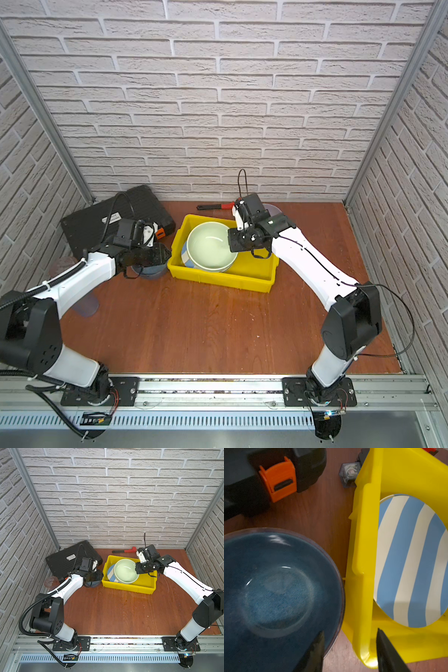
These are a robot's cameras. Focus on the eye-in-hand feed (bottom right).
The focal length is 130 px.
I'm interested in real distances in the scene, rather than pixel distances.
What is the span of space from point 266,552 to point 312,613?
9.3 cm

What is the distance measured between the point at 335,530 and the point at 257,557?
0.380 feet

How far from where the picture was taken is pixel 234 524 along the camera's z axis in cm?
18.3

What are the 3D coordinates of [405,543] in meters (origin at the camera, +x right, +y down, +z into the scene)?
(0.116, -0.025, 0.197)

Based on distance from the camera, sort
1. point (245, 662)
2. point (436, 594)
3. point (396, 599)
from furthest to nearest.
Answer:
1. point (436, 594)
2. point (396, 599)
3. point (245, 662)

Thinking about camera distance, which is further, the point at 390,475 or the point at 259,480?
the point at 390,475

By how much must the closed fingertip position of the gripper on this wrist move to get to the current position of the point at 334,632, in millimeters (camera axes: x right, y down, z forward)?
(-12, 18, 42)

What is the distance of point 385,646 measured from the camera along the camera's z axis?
70 millimetres

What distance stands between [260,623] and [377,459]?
0.748 ft

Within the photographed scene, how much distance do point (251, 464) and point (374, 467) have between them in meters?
0.119

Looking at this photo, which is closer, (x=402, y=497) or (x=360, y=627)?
(x=360, y=627)

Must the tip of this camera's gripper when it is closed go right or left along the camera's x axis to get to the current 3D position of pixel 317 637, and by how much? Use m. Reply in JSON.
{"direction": "left", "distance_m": 0.023}

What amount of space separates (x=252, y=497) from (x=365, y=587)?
148 mm

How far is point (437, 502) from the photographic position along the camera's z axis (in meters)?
0.222

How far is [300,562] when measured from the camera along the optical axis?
6.94 inches

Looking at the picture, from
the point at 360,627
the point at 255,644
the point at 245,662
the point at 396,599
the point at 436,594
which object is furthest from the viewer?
the point at 436,594

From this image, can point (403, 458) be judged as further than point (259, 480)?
Yes

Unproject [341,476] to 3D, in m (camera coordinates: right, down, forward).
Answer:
(0.012, -0.138, 0.229)

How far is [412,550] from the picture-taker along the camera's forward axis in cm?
19.9

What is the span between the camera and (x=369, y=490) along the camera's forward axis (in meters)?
0.129

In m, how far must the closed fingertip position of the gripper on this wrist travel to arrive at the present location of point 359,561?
0.059

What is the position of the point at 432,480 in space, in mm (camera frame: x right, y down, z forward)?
(152, -116, 184)

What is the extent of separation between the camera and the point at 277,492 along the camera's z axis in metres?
0.166

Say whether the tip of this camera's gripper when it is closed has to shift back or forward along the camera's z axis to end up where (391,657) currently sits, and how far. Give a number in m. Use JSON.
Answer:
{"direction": "back", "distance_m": 0.029}

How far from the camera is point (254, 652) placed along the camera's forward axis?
0.475 feet

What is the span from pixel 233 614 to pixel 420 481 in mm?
307

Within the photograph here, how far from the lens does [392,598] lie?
0.578ft
